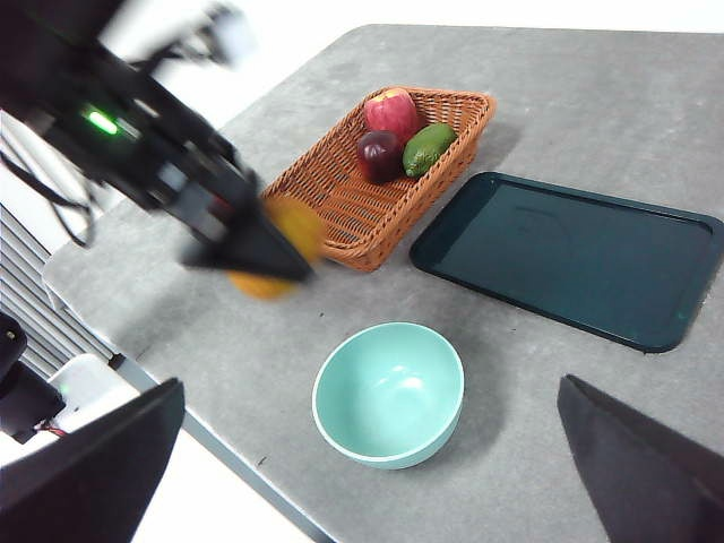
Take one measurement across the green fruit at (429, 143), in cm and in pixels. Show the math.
Physical size ≈ 7.3 cm
Opposite edges: (405, 170), (446, 125)
Size in pixels = √((446 − 405)² + (170 − 125)²) = 61 px
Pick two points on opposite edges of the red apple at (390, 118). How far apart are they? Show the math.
Physical size ≈ 6.3 cm
Opposite edges: (370, 129), (414, 107)
Size in pixels = √((414 − 370)² + (129 − 107)²) = 49 px
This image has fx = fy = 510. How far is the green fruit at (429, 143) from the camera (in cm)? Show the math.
Depth = focal length × physical size / size in pixels = 510 × 7.3 / 61 = 61.0 cm
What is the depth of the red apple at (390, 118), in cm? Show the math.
Depth = focal length × physical size / size in pixels = 510 × 6.3 / 49 = 65.6 cm
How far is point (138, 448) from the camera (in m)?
0.102
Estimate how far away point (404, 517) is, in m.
0.376
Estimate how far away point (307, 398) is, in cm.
47.1
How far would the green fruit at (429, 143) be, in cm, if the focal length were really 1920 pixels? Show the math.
Depth = focal length × physical size / size in pixels = 1920 × 7.3 / 61 = 229.8 cm
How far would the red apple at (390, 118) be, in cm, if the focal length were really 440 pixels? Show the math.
Depth = focal length × physical size / size in pixels = 440 × 6.3 / 49 = 56.6 cm
